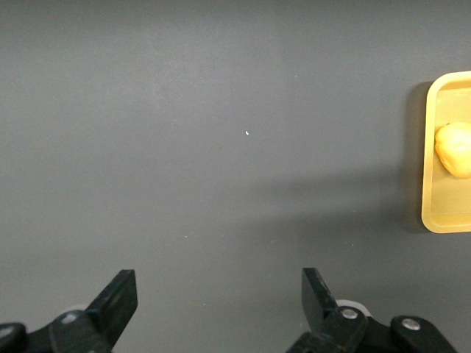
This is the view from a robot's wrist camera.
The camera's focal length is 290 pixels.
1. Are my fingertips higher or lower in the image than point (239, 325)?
higher
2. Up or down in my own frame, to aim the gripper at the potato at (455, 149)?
up
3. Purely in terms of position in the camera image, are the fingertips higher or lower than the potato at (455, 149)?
lower
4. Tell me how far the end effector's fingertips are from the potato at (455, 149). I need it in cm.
44.7 cm
